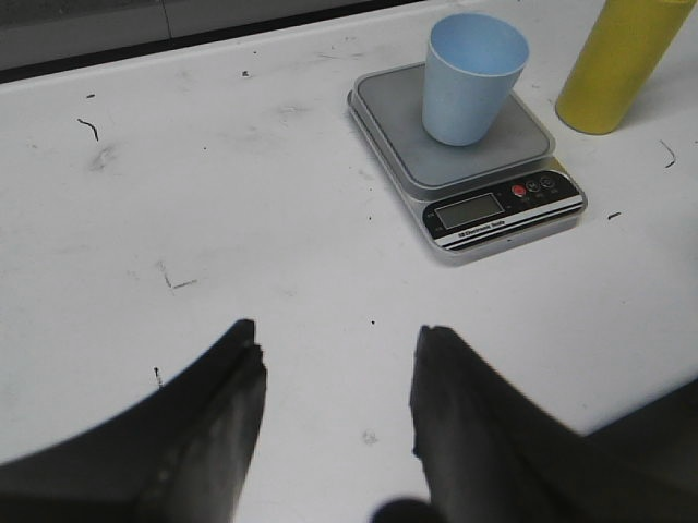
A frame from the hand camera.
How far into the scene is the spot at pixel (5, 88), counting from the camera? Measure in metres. Roughly 0.508 metres from the viewpoint.
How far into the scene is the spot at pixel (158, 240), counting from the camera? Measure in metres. Roughly 0.421 metres from the viewpoint.
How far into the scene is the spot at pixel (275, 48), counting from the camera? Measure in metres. Roughly 0.571 metres from the viewpoint.
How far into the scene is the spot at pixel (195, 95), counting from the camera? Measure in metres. Roughly 0.520 metres from the viewpoint.
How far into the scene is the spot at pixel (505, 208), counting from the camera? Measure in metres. Roughly 0.436 metres from the viewpoint.
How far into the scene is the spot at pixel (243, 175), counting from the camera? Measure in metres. Roughly 0.465 metres from the viewpoint.
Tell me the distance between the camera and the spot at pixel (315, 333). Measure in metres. About 0.384 metres from the camera.
